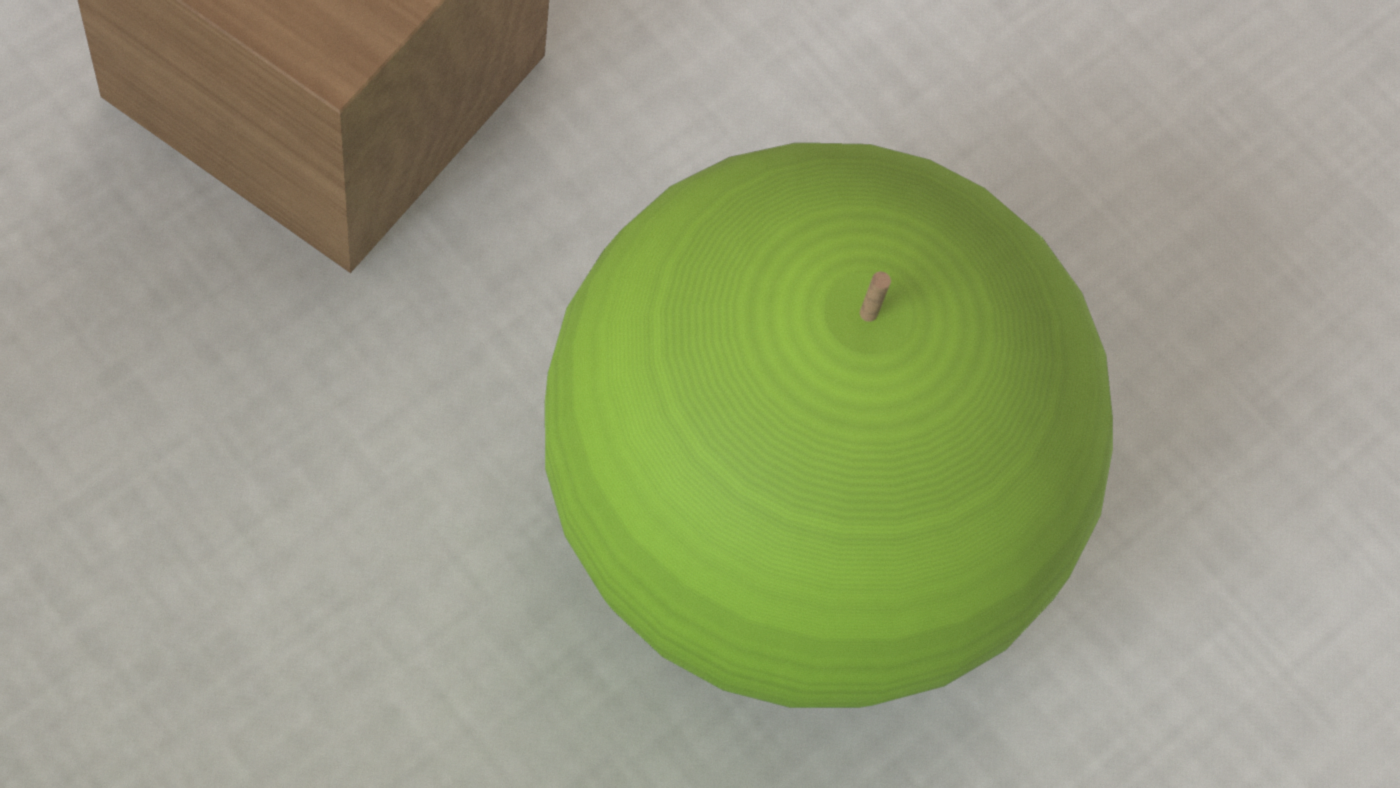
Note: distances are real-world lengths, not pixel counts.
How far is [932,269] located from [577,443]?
55 millimetres

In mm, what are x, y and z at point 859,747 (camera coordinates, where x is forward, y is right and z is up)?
(392, 25, -56)

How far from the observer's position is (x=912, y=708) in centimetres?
39.5

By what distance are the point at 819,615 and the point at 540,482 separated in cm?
8.0

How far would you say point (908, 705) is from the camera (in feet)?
1.30

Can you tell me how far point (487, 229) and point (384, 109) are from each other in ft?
0.15

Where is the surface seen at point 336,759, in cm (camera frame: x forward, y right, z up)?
(38.3, -5.6, -5.6)

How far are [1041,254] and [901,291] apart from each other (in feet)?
0.10

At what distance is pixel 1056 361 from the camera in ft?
1.13

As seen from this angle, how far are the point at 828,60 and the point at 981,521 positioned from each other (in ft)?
0.43

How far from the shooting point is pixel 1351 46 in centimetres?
45.4

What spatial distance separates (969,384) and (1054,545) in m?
0.03

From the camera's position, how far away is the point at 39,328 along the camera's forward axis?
1.333 ft

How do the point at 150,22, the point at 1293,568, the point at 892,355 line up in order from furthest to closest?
the point at 1293,568 → the point at 150,22 → the point at 892,355

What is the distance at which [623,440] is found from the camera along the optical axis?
0.34 meters

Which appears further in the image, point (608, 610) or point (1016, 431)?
point (608, 610)

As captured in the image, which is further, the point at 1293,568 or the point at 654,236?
the point at 1293,568

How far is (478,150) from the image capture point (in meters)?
0.43

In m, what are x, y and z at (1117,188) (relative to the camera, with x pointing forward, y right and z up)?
(0.437, 0.073, 0.036)

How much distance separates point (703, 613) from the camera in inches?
13.52

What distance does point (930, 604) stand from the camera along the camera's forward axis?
339 millimetres

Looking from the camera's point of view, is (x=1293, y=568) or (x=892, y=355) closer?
(x=892, y=355)

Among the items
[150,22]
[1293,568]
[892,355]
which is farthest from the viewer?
[1293,568]
